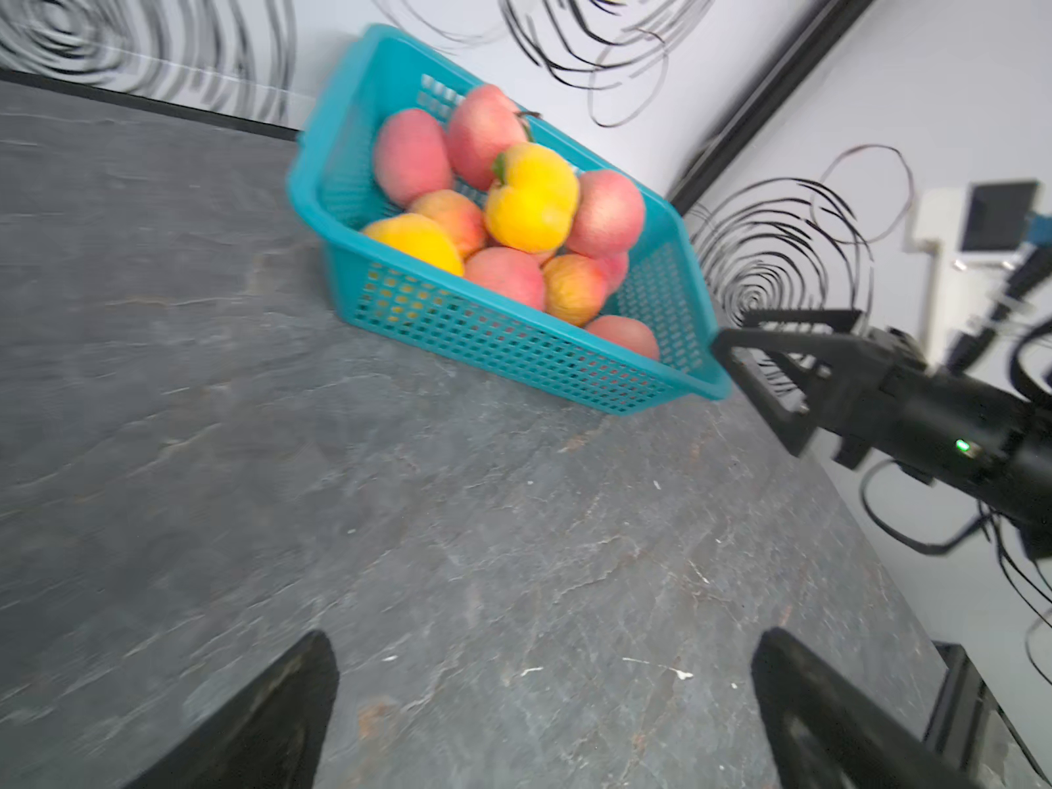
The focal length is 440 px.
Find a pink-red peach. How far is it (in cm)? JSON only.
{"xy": [501, 269], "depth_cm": 35.2}
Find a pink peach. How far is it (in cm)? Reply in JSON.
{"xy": [409, 154], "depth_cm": 37.2}
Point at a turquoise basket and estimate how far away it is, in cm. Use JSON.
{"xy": [396, 297], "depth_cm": 29.7}
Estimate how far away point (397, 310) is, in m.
0.31
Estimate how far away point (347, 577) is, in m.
0.26
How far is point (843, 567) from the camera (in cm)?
53.1
